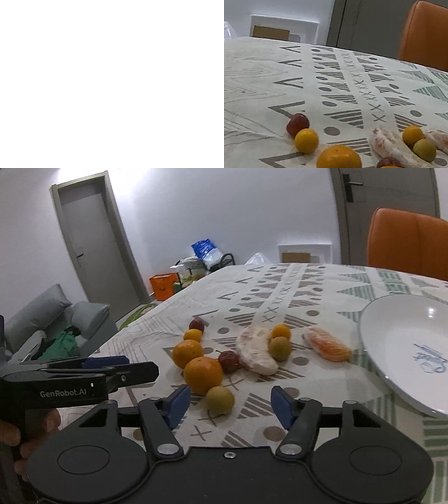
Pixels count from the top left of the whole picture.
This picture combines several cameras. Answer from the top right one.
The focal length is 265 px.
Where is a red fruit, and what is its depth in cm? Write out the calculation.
Pixel: (298, 124)
Edge pixels: (286, 130), (306, 117)
Apparent size = √((306 − 286)² + (130 − 117)²) = 24 px
Real size ≈ 2.4 cm
Depth = focal length × real size / apparent size = 265 × 2.4 / 24 = 26.5 cm
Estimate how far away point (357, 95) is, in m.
0.373
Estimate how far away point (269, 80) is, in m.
0.368
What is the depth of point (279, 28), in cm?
162.3
